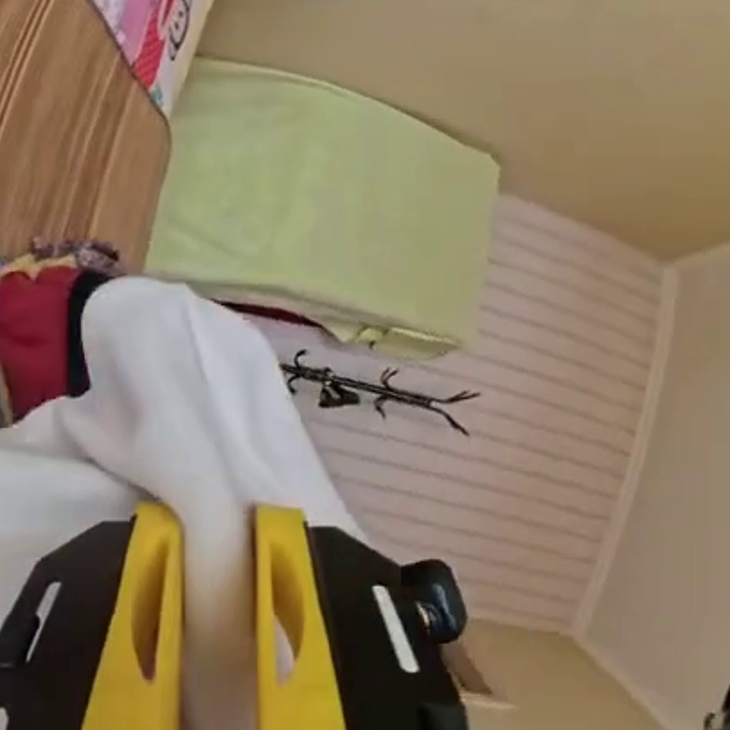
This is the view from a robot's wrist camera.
real distance the spot at column 430, row 547 to the spot at column 81, row 267 ... 208 cm.
the spot at column 430, row 547 depth value ... 237 cm.
Distance (the spot at column 99, row 245, the spot at column 216, row 292) ... 105 cm.
